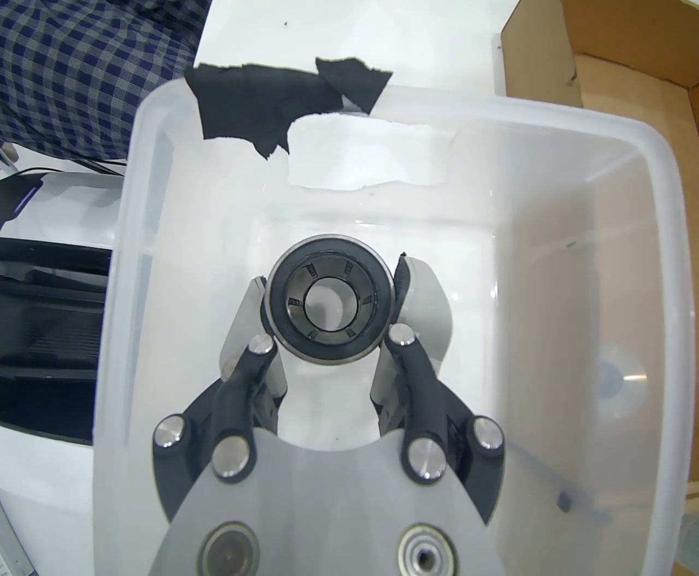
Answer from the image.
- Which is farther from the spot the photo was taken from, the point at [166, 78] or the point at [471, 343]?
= point at [166, 78]
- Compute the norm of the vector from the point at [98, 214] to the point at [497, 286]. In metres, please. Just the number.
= 0.555
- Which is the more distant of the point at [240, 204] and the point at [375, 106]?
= point at [240, 204]
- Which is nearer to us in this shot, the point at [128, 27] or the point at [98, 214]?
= point at [128, 27]
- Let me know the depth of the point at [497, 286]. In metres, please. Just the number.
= 0.171
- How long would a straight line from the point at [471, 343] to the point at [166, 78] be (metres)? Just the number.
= 0.403
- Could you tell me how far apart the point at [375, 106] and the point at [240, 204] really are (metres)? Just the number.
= 0.113
